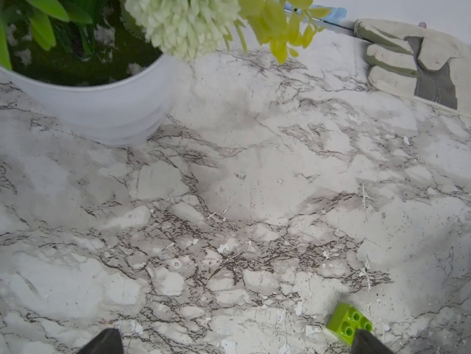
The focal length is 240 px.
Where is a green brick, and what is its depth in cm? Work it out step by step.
Position in the image: (348, 322)
Edge pixels: (338, 338), (359, 311)
Apparent size = √((359 - 338)² + (338 - 311)²) = 34 px
Actual size ≈ 3.4 cm
Depth = focal length · actual size / apparent size = 240 · 3.4 / 34 = 24.0 cm
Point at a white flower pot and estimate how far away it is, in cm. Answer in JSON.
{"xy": [96, 110], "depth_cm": 15.2}
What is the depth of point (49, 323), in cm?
20.3
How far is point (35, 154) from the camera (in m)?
0.23
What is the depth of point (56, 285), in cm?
21.0
